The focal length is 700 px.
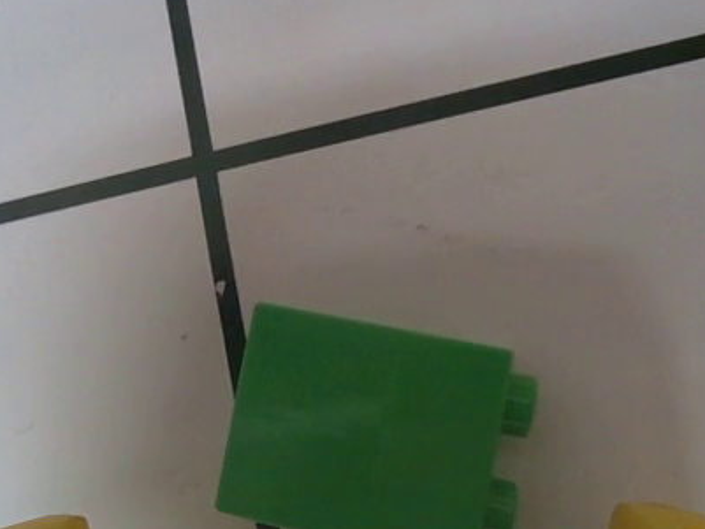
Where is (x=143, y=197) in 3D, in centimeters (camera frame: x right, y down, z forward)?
(-3.7, -1.2, 12.3)

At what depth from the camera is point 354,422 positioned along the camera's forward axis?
9.9 centimetres

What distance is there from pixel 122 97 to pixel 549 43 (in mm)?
75

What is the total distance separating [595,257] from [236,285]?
5.9cm

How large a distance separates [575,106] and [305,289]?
0.177 feet

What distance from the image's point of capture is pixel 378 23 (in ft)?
0.400

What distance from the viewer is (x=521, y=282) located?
11.3cm

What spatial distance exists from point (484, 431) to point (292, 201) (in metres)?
0.050

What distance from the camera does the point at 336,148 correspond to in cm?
12.0

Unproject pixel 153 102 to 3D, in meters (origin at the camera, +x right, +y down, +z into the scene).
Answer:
(-0.036, -0.029, 0.125)

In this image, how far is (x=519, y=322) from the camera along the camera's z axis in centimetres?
11.2

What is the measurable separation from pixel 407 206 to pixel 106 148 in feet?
0.182

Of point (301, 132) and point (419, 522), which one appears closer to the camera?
point (419, 522)

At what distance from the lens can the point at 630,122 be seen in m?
0.114

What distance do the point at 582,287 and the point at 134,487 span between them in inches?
3.24

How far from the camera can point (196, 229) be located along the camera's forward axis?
4.78 inches

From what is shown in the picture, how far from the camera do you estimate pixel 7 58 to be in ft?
0.427

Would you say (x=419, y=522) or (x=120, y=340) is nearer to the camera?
(x=419, y=522)

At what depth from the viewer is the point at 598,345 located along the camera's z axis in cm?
11.1

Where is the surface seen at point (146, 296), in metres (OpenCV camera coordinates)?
(-0.036, 0.006, 0.121)

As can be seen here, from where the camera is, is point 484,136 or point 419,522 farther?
point 484,136
